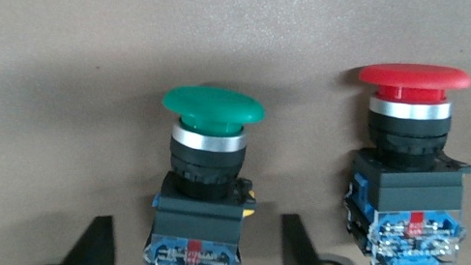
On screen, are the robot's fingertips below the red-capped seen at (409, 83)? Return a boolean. True
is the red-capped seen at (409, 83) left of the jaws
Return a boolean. False
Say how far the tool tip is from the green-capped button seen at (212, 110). About 62 mm
